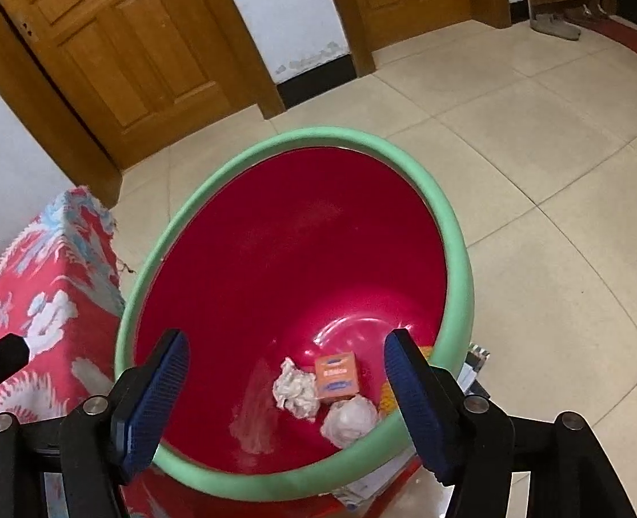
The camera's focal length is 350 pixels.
camera depth of the small orange carton @ [336, 378]:
14.3 inches
the spot at pixel [243, 171] z-depth:
10.9 inches
real distance the spot at pixel [562, 234] to the small orange carton @ [336, 378]:
27.4 inches
